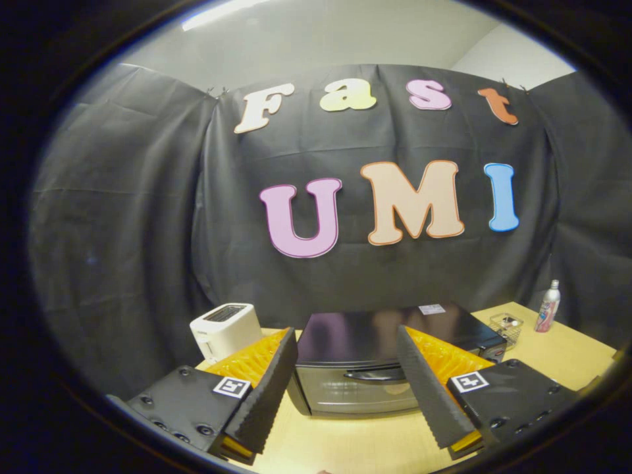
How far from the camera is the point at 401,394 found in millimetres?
231

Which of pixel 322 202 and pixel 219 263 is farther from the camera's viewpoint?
pixel 219 263

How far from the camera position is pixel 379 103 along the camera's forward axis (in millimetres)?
675

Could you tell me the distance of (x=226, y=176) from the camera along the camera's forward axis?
32.18 inches

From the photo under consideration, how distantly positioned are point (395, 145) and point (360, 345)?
0.715m

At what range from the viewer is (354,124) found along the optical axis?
69.9cm

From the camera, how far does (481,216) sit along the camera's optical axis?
0.606 metres

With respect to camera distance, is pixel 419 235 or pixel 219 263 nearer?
pixel 419 235

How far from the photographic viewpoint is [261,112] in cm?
79.8

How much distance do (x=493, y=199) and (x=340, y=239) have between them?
61.1cm

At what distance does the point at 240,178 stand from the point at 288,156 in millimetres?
218

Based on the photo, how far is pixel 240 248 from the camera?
2.629ft

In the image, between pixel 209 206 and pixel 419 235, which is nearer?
pixel 419 235

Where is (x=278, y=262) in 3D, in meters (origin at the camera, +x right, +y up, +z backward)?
(-0.137, -0.104, -0.771)

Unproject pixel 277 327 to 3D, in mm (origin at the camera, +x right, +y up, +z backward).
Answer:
(-166, -410, -786)

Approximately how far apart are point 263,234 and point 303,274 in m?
0.221

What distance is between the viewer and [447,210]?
631mm

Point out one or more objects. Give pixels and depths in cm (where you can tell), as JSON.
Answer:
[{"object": "toaster oven", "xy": [376, 359], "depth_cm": 24.3}, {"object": "white toaster", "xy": [226, 329], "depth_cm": 45.6}, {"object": "small wire basket", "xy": [507, 327]}]
